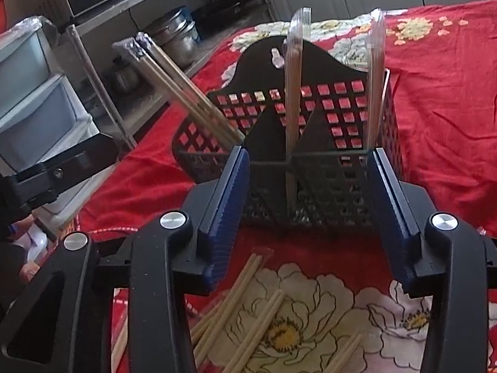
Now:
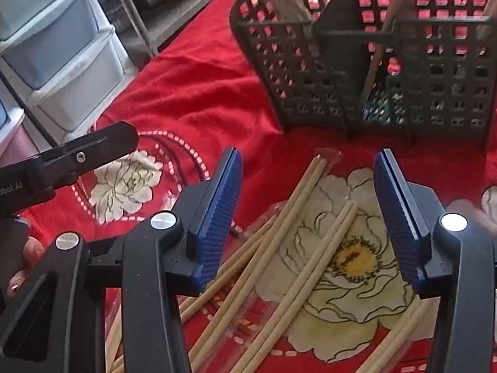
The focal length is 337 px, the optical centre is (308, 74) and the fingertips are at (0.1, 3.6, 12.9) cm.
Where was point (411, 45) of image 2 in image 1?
[308, 172]
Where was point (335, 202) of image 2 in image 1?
[268, 290]
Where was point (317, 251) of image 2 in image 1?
[253, 328]
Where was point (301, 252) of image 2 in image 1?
[241, 329]
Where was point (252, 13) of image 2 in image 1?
[191, 140]
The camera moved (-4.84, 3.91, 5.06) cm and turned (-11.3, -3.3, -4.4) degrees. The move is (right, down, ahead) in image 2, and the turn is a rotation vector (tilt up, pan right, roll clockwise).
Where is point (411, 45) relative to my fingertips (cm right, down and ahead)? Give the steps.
In image 1: (308, 172)
Lens distortion: small
Corrected for the turn = (308, 172) rotated by (11.3, 3.3, 4.4) degrees = (322, 104)
Parallax in x = 322 - 411 = -89 px
Pixels from centre = 322 - 308 = 14 px
Depth = (focal length * move right - pixels from centre * move ahead) / parallax = (337 * (-4.84) - 14 * 5.06) / (-89) = (-1631.08 - 70.84) / (-89) = -1701.92 / (-89) = 19.1 cm
Right of the camera ~ 6.1 cm
Down from the camera ~ -1.7 cm
From the fingertips = (right, down, depth) - fingertips = (6.1, -1.7, 19.1) - (0.1, 3.6, 12.9) = (6.0, -5.3, 6.2) cm
Between the fingers? no
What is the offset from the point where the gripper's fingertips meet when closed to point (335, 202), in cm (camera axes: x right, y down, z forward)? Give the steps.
In image 1: (268, 290)
Lens distortion: too large to triangulate
Depth ~ 21.4 cm
Right of the camera ~ 1.8 cm
Down from the camera ~ 8.6 cm
From the fingertips = (right, down, depth) - fingertips = (1.8, 8.6, 21.4) - (0.1, 3.6, 12.9) = (1.7, 5.0, 8.5) cm
Between the fingers? no
